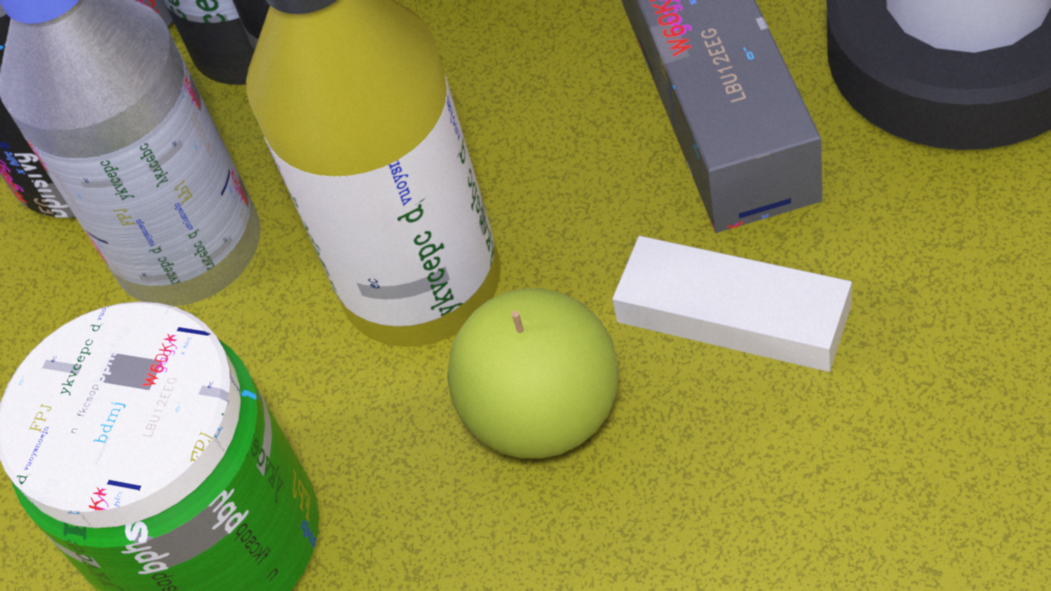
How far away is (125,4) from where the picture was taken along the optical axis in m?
0.58

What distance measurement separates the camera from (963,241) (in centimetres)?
61.4

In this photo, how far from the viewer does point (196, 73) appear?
73.2 centimetres

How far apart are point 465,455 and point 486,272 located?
73 mm

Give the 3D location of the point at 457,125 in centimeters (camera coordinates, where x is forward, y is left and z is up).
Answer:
(57.0, 2.4, 6.0)

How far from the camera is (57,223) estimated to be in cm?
69.4

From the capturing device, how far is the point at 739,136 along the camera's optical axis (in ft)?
2.00

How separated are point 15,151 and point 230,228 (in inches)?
3.70

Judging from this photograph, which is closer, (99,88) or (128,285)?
(99,88)

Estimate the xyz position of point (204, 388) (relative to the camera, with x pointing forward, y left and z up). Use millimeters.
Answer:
(506, 101, -29)

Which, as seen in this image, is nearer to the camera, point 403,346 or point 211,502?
point 211,502

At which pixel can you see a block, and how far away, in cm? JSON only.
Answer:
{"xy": [733, 302], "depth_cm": 59.6}

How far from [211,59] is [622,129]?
0.19m

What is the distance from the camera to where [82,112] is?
1.854 feet

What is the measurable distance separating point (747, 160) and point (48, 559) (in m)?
0.30

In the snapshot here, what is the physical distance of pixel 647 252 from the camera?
2.019ft

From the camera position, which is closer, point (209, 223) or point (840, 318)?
point (840, 318)

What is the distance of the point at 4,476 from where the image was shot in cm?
62.4
